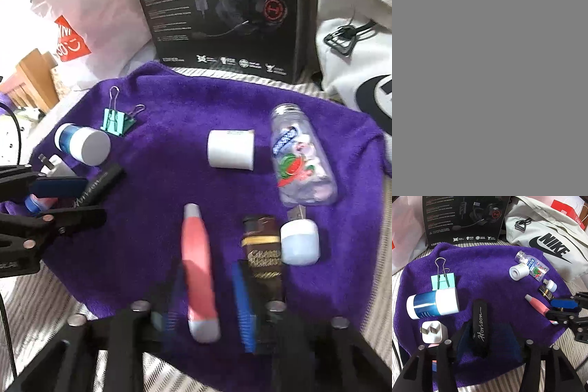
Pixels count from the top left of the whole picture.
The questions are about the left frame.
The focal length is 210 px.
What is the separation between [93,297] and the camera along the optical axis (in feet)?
0.426

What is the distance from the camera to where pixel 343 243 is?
0.350ft

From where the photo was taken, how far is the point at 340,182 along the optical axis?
0.130 m

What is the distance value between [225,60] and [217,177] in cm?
18.6

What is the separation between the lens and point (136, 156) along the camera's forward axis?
192mm

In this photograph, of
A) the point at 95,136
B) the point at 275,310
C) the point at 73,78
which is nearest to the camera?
the point at 275,310

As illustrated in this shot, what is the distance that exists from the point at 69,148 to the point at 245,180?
173 mm

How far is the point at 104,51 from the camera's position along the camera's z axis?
0.244 m

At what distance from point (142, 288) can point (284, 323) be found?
0.098 metres

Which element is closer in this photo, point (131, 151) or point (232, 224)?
point (232, 224)

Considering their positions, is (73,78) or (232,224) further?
(73,78)

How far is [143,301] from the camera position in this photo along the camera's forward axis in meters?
0.078

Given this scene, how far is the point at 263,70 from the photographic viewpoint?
0.225 metres

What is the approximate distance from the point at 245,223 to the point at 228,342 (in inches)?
2.91

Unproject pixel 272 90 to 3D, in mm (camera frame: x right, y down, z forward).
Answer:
(64, -92, 159)

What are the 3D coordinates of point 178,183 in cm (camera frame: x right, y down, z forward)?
(-1.4, -0.9, 16.6)

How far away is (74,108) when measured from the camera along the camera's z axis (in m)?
0.232
